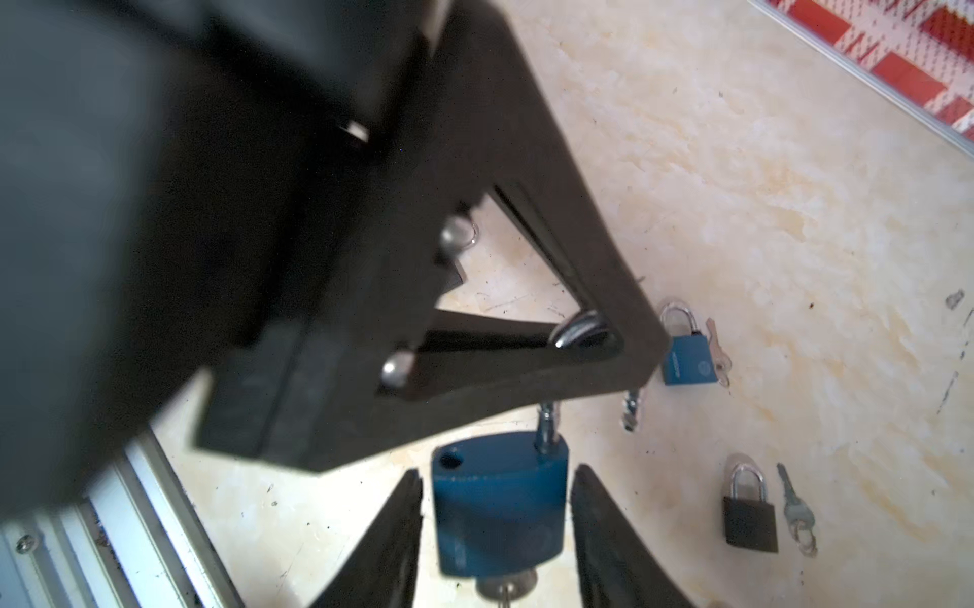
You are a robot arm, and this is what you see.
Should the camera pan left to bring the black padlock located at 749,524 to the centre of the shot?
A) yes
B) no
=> B
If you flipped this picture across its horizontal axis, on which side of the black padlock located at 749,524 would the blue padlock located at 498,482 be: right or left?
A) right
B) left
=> B
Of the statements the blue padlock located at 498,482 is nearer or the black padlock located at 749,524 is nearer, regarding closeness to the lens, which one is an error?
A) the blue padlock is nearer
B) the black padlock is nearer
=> B
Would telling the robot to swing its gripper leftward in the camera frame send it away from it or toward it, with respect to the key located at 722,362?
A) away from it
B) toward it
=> A
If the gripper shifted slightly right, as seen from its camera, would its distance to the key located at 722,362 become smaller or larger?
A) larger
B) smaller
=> B
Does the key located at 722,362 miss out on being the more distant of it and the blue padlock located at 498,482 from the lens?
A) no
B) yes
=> A
